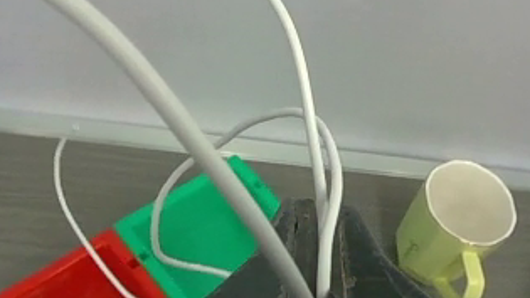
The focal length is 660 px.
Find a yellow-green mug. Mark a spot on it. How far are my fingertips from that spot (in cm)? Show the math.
Where the fingertips would meet: at (321, 214), depth ≈ 14.9 cm
Yellow-green mug: at (463, 197), depth ≈ 59.2 cm
Forward = object depth - fingertip depth = 59.2 - 14.9 = 44.3 cm
Right of the fingertips ≈ 11.7 cm
Down from the fingertips ≈ 4.0 cm
Total distance = √(forward² + right² + down²) = √(44.3² + 11.7² + 4.0²) = 46.0 cm
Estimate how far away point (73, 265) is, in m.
0.48
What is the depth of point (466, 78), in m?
0.63
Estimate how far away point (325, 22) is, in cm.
56.5
